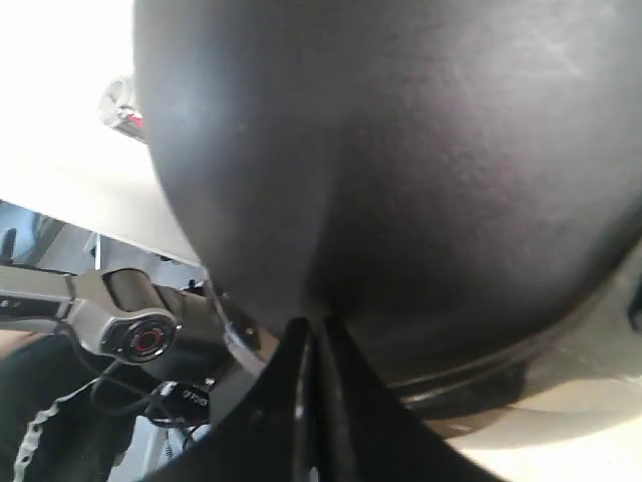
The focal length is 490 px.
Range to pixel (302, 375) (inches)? 3.5
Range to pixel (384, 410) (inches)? 3.1
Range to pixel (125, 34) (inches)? 28.2
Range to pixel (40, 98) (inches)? 27.1
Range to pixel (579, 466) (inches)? 13.8
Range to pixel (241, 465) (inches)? 2.4
